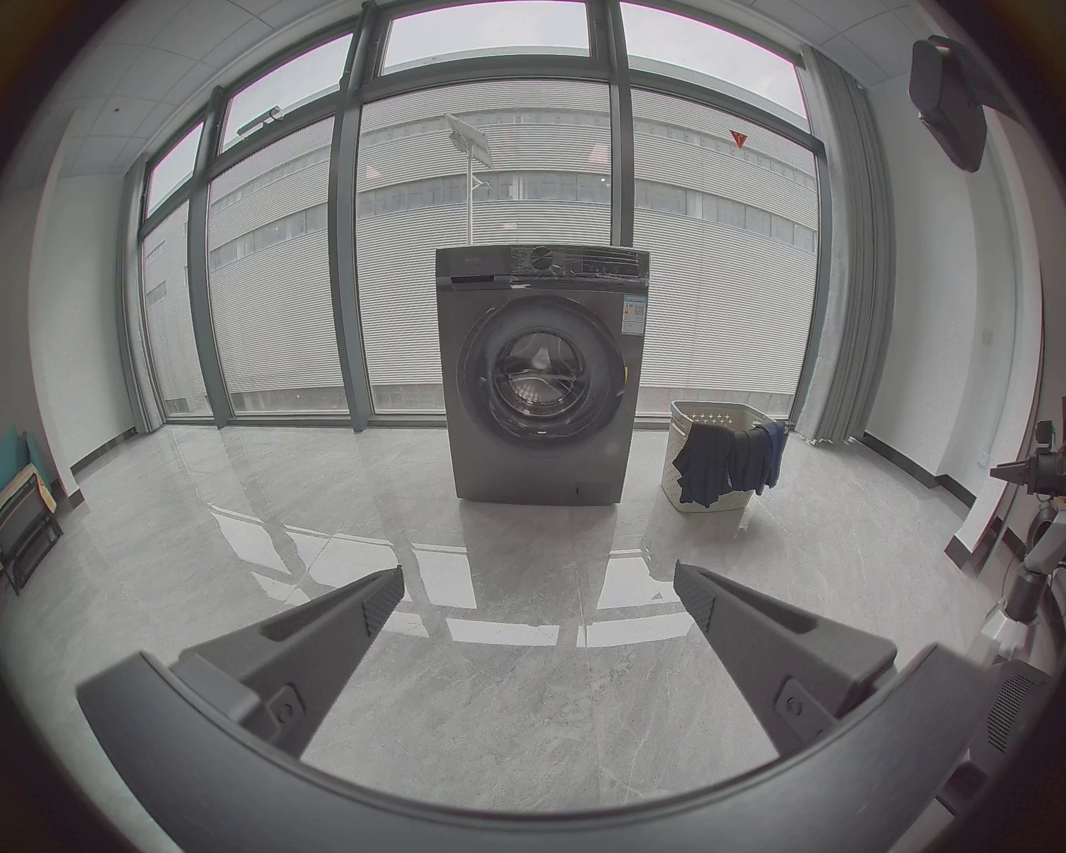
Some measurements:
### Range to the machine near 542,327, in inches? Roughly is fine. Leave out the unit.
30

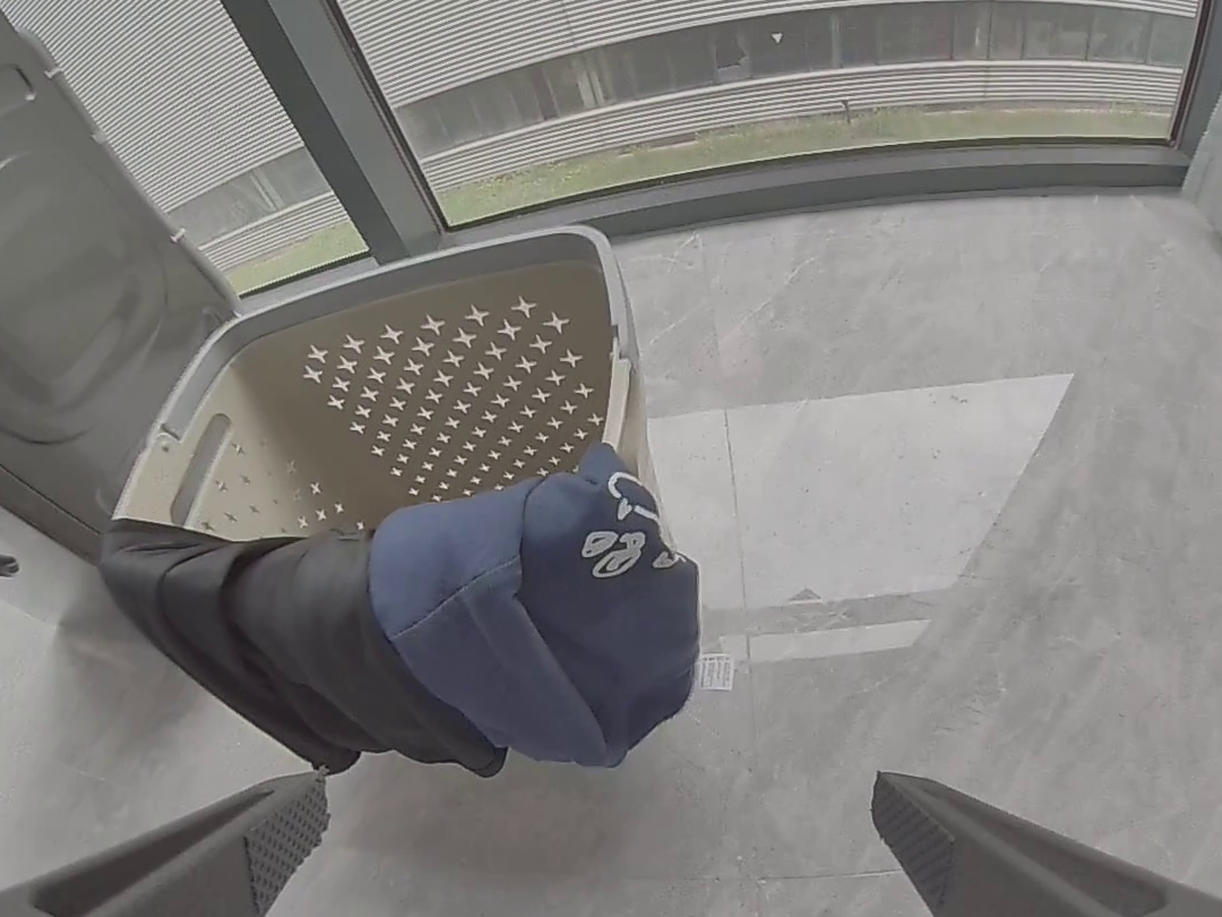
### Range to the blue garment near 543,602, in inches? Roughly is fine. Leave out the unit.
10

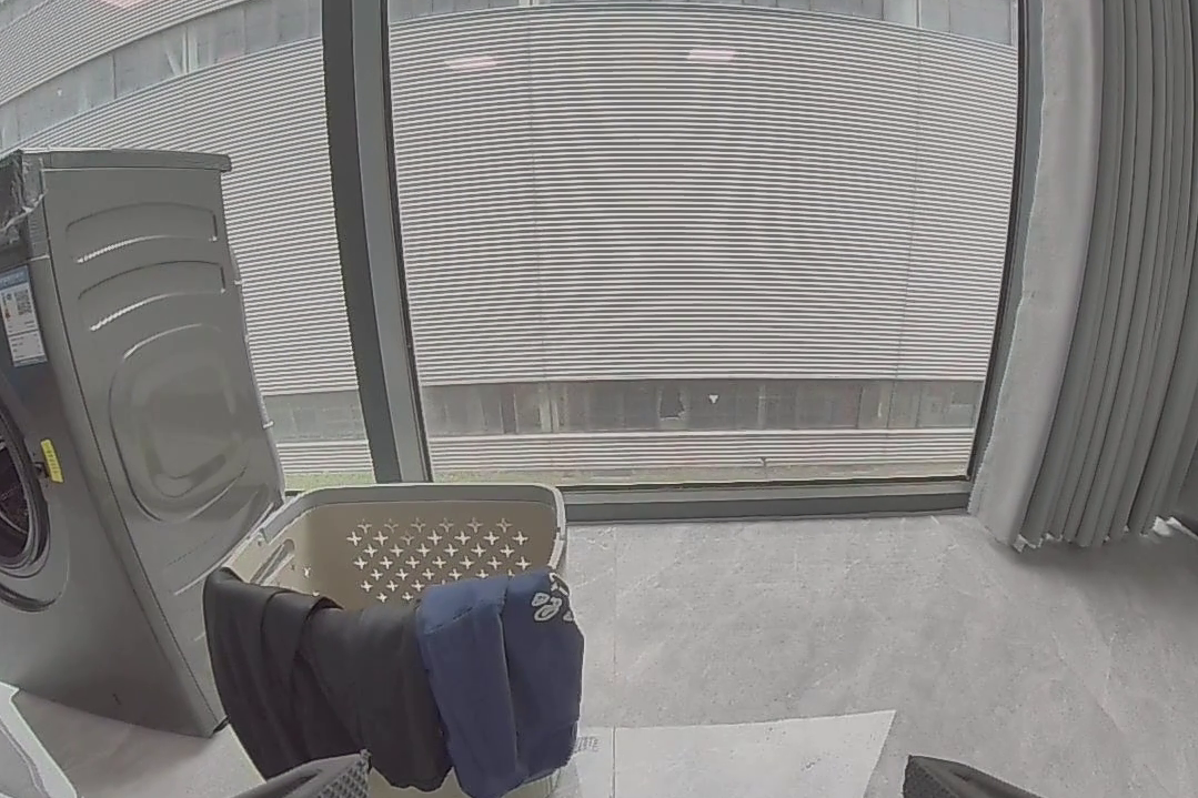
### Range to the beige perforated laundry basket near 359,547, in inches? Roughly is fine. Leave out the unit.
31

